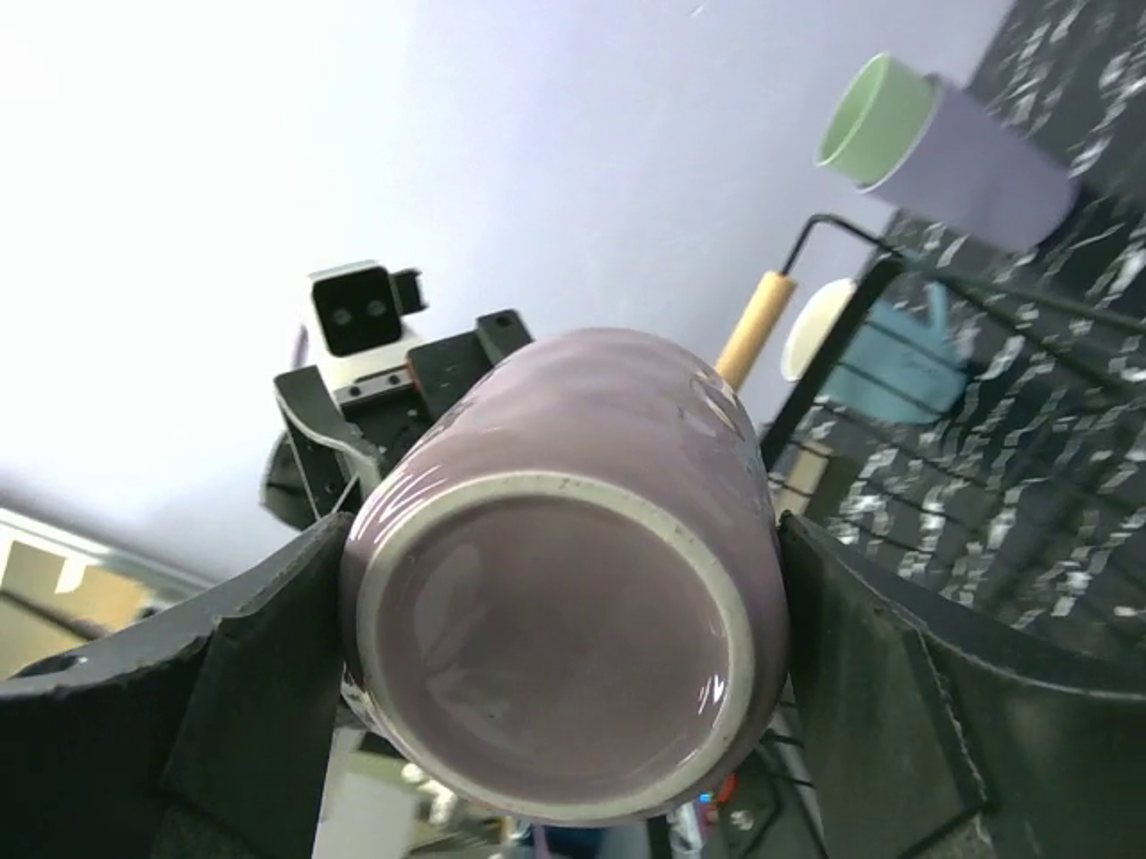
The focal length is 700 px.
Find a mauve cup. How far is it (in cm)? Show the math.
Position in the image: (566, 612)
Edges: (342, 611), (775, 552)
Apparent size = sqrt((775 - 342)^2 + (611 - 552)^2) = 437 px
Actual size ≈ 7.3 cm
Depth = focal length * actual size / apparent size = 700 * 7.3 / 437 = 11.7 cm
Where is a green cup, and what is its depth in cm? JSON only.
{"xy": [881, 115], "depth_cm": 45.1}
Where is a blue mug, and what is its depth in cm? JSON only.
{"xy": [901, 374], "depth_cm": 49.2}
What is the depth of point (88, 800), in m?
0.062
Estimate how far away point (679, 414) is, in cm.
12.9
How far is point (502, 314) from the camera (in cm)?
35.8
